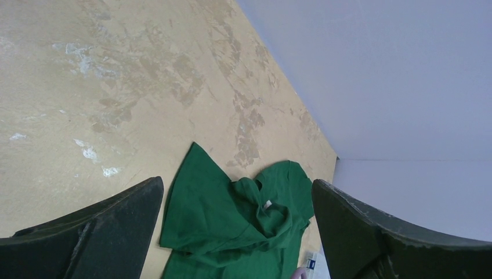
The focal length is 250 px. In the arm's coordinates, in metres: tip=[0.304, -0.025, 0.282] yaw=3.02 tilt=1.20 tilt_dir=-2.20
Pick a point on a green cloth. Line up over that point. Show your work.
Green cloth: pixel (232, 239)
Going straight down, the gripper lands at: (74, 173)
Offset right in the picture ≈ 0.221 m
Offset up in the picture ≈ -0.114 m
Picture right, in the arm's axes = (cos(yaw), sin(yaw)) = (cos(3.02), sin(3.02)) = (-0.993, 0.121)
Picture up, in the arm's axes = (-sin(yaw), cos(yaw)) = (-0.121, -0.993)
Move = offset right * picture right + offset up * picture up = 0.221 * (-0.993, 0.121) + (-0.114) * (-0.121, -0.993) = (-0.206, 0.140) m
Goal = tip + move = (0.304, -0.025) + (-0.206, 0.140) = (0.098, 0.115) m
Length of the move = sqrt((-0.206)^2 + 0.140^2) = 0.249 m
Lined up already (within 0.02 m)? 0.249 >= 0.02, so no
